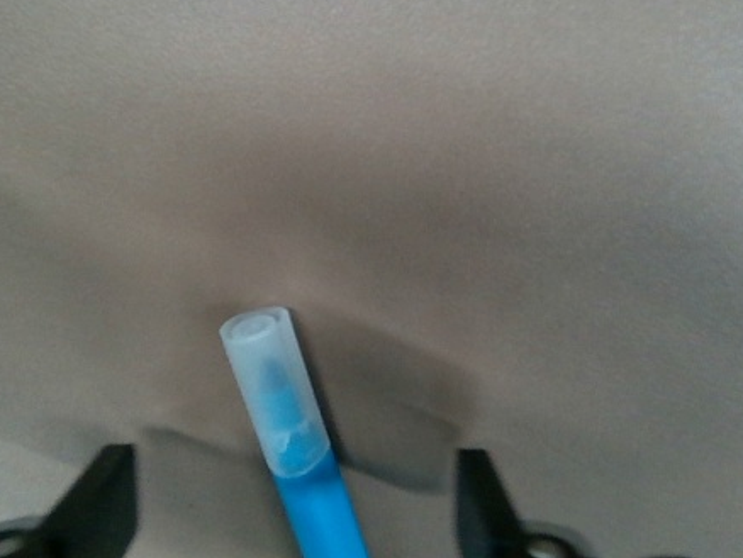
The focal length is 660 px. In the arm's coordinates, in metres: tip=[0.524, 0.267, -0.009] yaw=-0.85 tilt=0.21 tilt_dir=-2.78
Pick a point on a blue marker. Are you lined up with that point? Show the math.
Blue marker: pixel (324, 530)
Going straight down, the gripper lands at: (301, 474)
Gap right in the picture ≈ 0.007 m
Gap up in the picture ≈ -0.004 m
Picture right, in the arm's axes = (cos(yaw), sin(yaw)) = (cos(-0.85), sin(-0.85)) = (0.660, -0.751)
Picture up, in the arm's axes = (-sin(yaw), cos(yaw)) = (0.751, 0.660)
Move = gap right · picture right + gap up · picture up = 0.007 · (0.660, -0.751) + (-0.004) · (0.751, 0.660) = (0.002, -0.008) m
New position = tip + move = (0.524, 0.267) + (0.002, -0.008) = (0.526, 0.259) m
Length of the move = √(0.002² + (-0.008)²) = 0.008 m
Lined up (within 0.02 m)? 0.008 < 0.02, so yes
